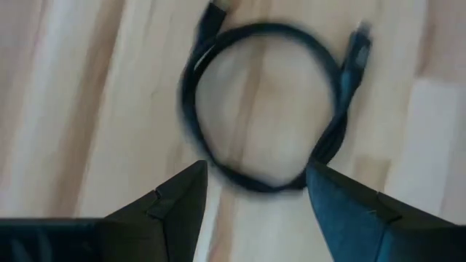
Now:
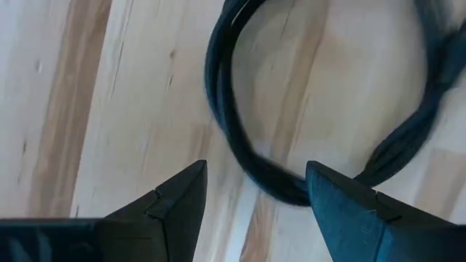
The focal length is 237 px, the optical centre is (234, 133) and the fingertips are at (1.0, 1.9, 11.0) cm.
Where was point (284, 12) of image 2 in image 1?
[232, 60]
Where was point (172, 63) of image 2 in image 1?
[152, 100]
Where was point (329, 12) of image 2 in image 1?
[264, 60]
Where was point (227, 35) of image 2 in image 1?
[191, 76]
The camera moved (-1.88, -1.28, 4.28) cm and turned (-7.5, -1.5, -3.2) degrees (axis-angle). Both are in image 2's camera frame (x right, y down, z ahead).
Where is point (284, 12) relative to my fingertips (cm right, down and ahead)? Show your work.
Same point in image 1: (232, 60)
Lens distortion: small
Without the rotation = (232, 60) rotated by (7.5, 1.5, 3.2) degrees = (243, 25)
Disparity in x = 243 − 284 = -41 px
Pixels from centre = 243 − 234 = 9 px
Depth = (focal length × move right − pixels from centre × move ahead) / disparity = (237 × (-1.88) − 9 × 4.28) / (-41) = (-445.56 − 38.52) / (-41) = -484.08 / (-41) = 11.8 cm
Right of the camera = (x − centre x) × depth / focal length = (284 − 234) × 11.8 / 237 = 2.5 cm
Down from the camera = (y − centre y) × depth / focal length = (12 − 133) × 11.8 / 237 = -6.0 cm
Offset = (right, down, depth) − fingertips = (2.5, -6.0, 11.8) − (1.0, 1.9, 11.0) = (1.5, -7.9, 0.8) cm
Between the fingers? no
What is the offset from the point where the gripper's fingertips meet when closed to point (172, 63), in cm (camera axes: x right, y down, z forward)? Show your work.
Same point in image 1: (152, 100)
Lens distortion: small, but the point shifts too little to triangulate reliably
Depth ≈ 11.0 cm
Right of the camera = (x − centre x) × depth / focal length = (172 − 234) × 11.0 / 237 = -2.9 cm
Down from the camera = (y − centre y) × depth / focal length = (63 − 133) × 11.0 / 237 = -3.2 cm
Offset = (right, down, depth) − fingertips = (-2.9, -3.2, 11.0) − (1.0, 1.9, 11.0) = (-3.9, -5.1, 0.0) cm
Between the fingers? no
